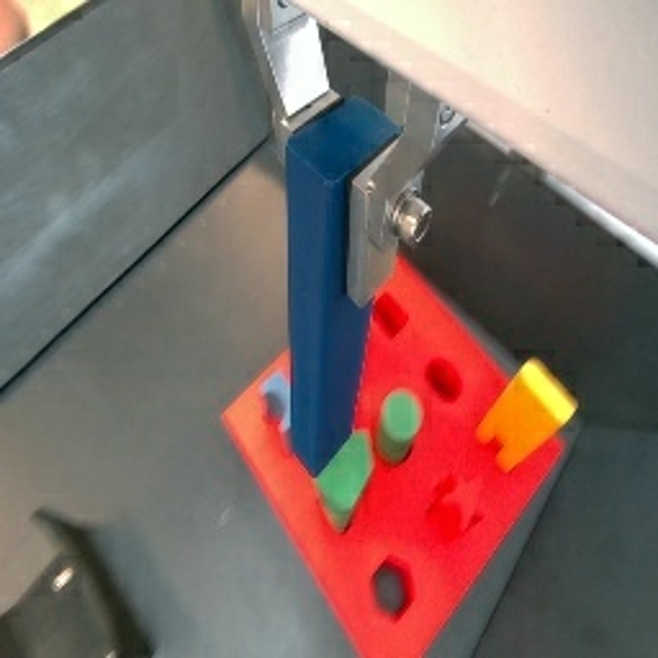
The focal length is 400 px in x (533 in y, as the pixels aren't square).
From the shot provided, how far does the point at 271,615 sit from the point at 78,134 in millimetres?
458

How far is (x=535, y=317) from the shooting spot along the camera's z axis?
42.0cm

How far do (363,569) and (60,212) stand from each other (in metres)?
0.447

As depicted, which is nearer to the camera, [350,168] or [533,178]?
[350,168]

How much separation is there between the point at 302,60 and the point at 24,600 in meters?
0.445

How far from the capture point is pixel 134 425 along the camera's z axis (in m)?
0.439

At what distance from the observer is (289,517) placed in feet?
1.160

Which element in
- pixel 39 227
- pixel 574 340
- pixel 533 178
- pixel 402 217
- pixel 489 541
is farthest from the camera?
pixel 39 227

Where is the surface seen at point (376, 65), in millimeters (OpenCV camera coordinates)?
(59, -215, 433)

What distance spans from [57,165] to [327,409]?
0.443m

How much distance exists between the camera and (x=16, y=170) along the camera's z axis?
1.466ft

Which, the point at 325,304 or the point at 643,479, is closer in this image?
the point at 325,304

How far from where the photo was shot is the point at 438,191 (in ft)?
1.450

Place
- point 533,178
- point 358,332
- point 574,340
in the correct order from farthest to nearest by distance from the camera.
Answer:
point 574,340
point 533,178
point 358,332

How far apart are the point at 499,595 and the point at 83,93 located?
611mm

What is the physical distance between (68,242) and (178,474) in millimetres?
250

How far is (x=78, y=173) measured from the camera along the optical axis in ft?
1.559

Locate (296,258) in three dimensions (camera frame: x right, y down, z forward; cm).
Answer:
(-0.9, -2.0, 14.8)

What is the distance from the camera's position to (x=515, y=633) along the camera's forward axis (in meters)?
0.343

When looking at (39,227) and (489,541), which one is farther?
(39,227)

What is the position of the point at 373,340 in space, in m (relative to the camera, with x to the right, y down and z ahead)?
(0.054, 0.009, 0.416)

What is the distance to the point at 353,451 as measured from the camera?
0.272 meters

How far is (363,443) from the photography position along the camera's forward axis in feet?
0.899
